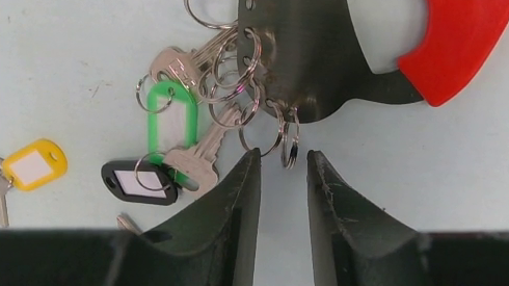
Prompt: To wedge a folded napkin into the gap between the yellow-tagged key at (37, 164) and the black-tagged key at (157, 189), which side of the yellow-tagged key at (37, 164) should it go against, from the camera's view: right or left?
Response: Right.

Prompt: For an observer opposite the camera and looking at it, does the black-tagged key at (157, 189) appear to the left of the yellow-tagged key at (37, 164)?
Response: Yes.

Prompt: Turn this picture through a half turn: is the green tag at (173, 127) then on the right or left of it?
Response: Right.

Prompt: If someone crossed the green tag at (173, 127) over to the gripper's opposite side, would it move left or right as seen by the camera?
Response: Right.

